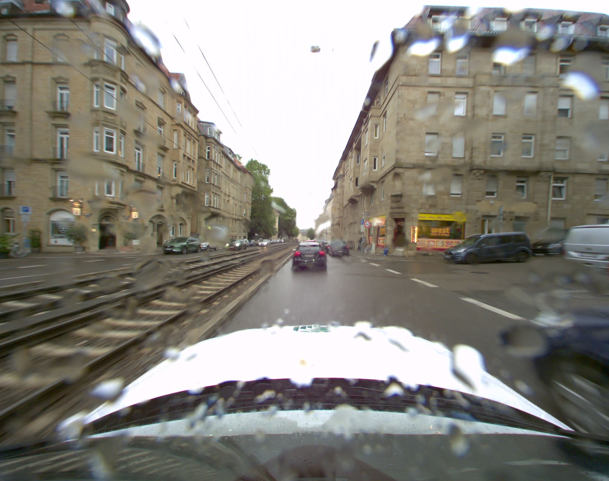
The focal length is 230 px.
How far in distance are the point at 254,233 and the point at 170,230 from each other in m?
48.4

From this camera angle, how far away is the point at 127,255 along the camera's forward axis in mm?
18336

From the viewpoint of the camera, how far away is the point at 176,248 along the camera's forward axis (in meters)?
20.4

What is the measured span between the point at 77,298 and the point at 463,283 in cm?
1104

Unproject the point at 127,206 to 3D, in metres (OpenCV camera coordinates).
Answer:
(-16.08, -2.83, 20.19)

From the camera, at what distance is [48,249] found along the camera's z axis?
18.5 m

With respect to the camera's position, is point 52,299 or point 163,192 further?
point 163,192

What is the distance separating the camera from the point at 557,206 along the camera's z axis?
18226mm

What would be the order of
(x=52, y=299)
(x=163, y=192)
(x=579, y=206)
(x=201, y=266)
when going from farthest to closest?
1. (x=163, y=192)
2. (x=579, y=206)
3. (x=201, y=266)
4. (x=52, y=299)

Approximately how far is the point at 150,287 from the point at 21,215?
73.5 ft

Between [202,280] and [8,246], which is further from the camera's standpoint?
[8,246]

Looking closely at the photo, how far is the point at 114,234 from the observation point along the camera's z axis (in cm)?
1976

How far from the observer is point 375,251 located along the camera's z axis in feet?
75.0

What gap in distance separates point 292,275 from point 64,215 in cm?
2126

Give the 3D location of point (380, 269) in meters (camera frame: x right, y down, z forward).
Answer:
(3.57, 1.50, 11.40)

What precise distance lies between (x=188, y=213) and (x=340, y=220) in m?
30.5

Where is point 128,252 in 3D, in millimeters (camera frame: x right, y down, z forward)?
(-15490, 1163, 19587)

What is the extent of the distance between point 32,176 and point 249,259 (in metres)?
19.0

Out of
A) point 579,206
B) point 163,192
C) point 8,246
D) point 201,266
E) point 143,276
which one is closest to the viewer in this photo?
point 143,276

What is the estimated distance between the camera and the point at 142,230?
73.4ft

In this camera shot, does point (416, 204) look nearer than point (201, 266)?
No

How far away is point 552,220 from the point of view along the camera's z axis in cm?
1843

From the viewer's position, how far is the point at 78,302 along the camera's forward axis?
5.21m
